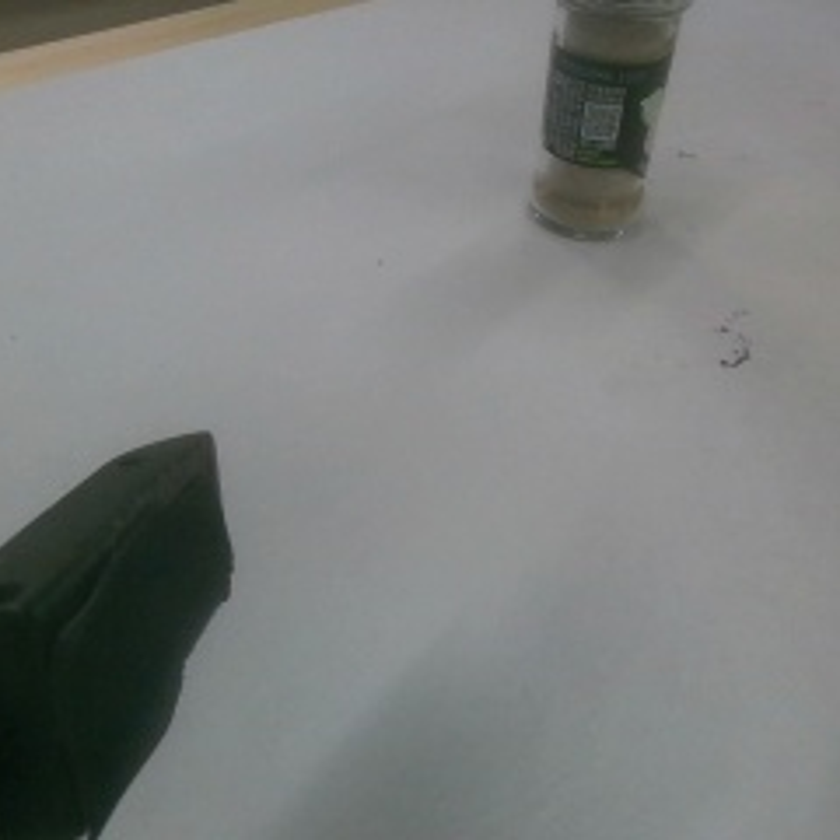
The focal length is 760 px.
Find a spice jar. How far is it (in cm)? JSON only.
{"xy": [593, 124], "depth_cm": 23.3}
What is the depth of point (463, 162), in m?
0.298
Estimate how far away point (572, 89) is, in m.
0.229
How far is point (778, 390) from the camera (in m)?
0.214
